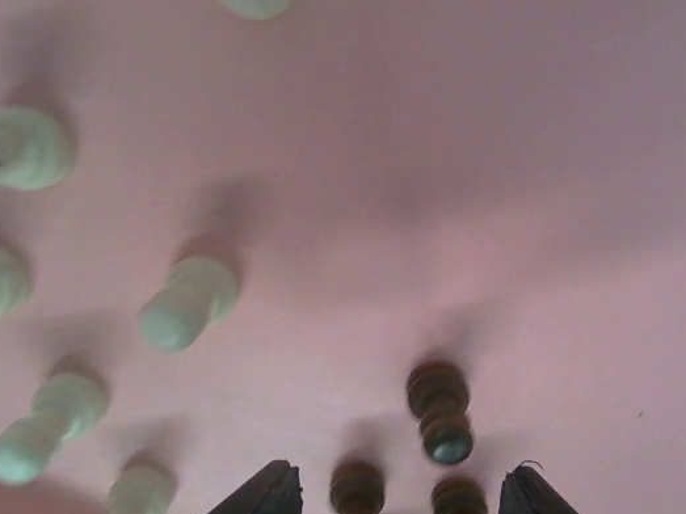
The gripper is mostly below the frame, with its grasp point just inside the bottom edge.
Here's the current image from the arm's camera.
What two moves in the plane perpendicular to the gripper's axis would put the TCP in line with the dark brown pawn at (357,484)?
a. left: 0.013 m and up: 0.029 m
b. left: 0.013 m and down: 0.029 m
b. left: 0.013 m and down: 0.029 m
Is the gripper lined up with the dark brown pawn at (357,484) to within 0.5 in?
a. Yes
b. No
b. No
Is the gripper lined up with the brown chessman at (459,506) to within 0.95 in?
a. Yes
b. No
b. No
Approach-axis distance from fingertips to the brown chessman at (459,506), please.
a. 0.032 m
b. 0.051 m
a. 0.032 m
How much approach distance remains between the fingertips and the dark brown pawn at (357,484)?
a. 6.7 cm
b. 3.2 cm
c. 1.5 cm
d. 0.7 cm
b. 3.2 cm
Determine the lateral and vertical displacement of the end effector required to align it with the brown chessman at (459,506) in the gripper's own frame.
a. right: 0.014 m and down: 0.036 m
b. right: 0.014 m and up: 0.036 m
a. right: 0.014 m and down: 0.036 m
